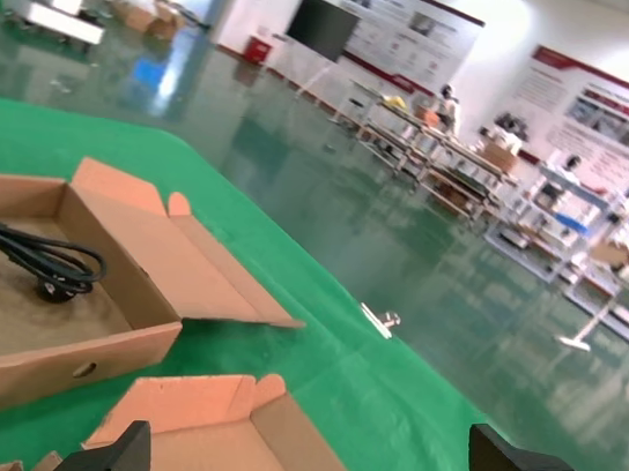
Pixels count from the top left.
Work out how far the surface at (248,29) is from the surface at (350,256). Use meters.
Straight line: 4.71 m.
What is the true 3D distance from the surface at (211,87) to the surface at (587,201) in meters?
Roughly 3.82 m in a straight line.
How far into the scene is the surface at (211,87), counting from the camera in meters?
Approximately 4.92 m.
What's farther from the viewpoint: the surface at (223,137) or the surface at (350,256)?
It would be the surface at (223,137).
Report the point-to-point distance between the surface at (431,135) and the surface at (223,137). Use meters.
Around 2.13 m.
What is the range offset of the surface at (248,29) behind the surface at (431,135) in meters?
Roughly 1.68 m.
Tell me the distance from the viewpoint to the surface at (471,67). Use meters.
Close to 5.12 m.
